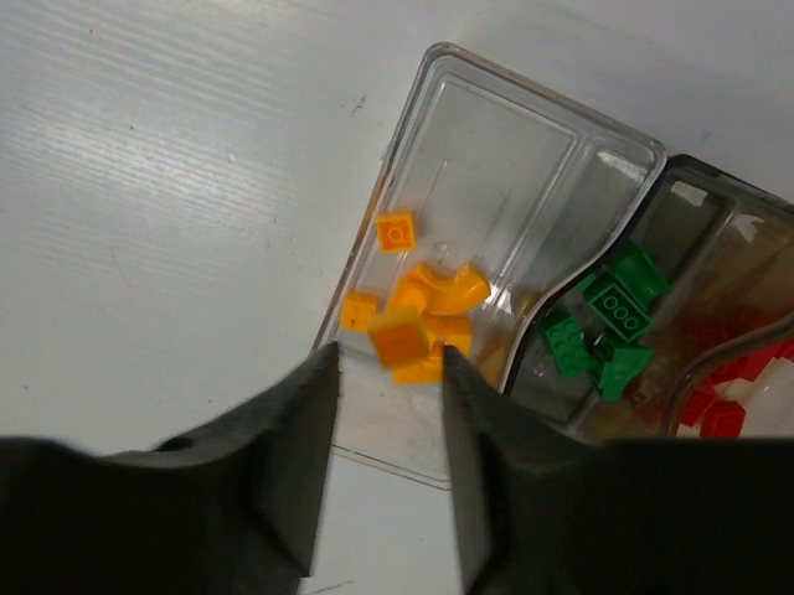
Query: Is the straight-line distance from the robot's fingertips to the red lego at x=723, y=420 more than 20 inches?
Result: No.
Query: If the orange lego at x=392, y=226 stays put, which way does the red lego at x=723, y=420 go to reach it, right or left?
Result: left
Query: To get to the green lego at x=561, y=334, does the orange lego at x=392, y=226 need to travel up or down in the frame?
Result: down
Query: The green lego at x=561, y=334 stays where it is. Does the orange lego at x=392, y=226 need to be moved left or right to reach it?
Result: right
